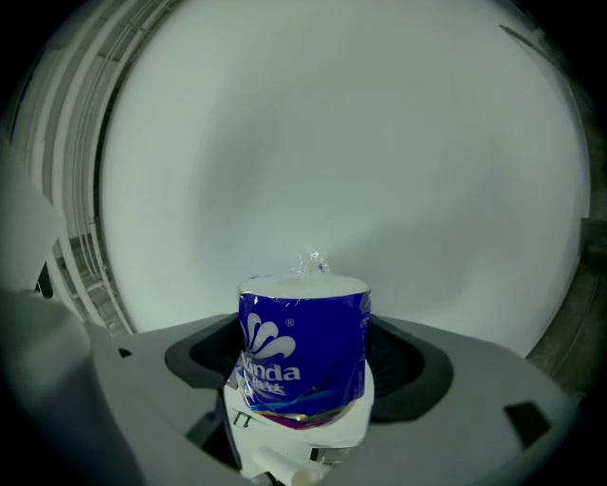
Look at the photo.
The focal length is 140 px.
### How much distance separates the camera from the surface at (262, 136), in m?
0.141 m

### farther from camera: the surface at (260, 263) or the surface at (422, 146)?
the surface at (260, 263)

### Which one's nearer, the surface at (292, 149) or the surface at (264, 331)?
the surface at (264, 331)

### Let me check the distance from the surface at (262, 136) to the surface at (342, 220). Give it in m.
0.136 m

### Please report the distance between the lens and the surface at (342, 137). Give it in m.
0.124 m

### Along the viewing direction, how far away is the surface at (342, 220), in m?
0.147 m

